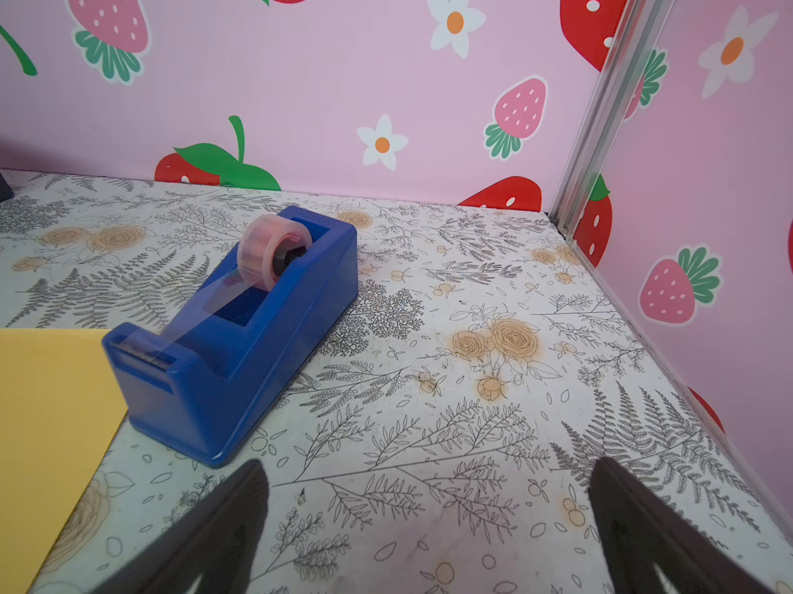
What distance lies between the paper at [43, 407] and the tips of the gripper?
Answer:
24.1 centimeters
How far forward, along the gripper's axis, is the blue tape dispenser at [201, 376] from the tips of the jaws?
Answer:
5.7 centimeters
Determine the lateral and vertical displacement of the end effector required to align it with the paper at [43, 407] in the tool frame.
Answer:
22.2 centimeters left, 5.3 centimeters down
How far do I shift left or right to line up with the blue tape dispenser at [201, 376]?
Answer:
10.6 centimeters left
